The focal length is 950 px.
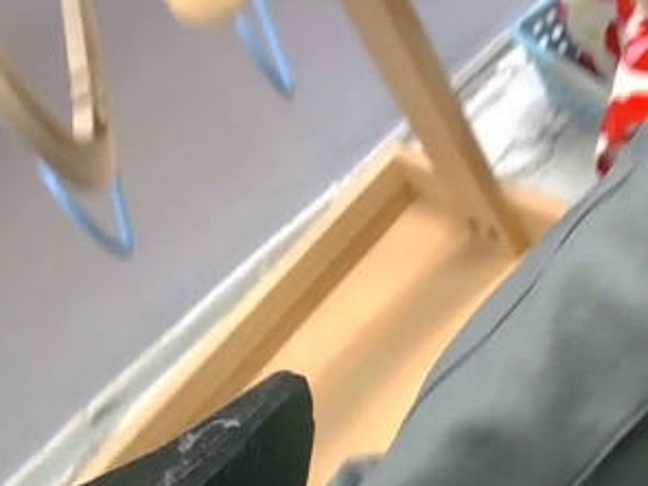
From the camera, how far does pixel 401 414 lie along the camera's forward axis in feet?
2.162

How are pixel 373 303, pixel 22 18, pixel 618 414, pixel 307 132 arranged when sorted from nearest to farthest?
pixel 618 414
pixel 22 18
pixel 373 303
pixel 307 132

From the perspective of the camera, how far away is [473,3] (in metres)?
0.881

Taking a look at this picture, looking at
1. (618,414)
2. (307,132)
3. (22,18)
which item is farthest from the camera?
(307,132)

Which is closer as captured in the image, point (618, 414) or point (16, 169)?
point (618, 414)

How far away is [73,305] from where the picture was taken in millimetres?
782

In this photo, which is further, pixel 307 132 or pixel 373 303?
pixel 307 132

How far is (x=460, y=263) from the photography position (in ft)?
2.364

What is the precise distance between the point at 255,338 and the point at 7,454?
0.222 metres

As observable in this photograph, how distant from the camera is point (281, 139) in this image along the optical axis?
82.6cm

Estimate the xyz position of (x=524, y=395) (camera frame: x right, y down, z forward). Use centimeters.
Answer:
(3.8, 2.9, 17.8)

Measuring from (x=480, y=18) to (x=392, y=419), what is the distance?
0.419 metres

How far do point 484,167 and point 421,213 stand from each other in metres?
0.137

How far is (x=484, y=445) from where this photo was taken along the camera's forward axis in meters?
0.182

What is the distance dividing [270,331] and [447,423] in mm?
562

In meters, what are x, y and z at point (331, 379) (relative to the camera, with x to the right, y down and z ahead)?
(0.008, 0.100, 0.707)

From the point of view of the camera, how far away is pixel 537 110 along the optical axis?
80.4 cm

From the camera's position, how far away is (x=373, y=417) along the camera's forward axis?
0.668 meters

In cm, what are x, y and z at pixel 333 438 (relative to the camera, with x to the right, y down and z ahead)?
(0.9, 13.7, 67.3)

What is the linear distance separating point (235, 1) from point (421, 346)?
0.423m

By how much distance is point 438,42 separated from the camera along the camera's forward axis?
2.874ft

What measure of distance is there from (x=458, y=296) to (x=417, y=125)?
139 millimetres
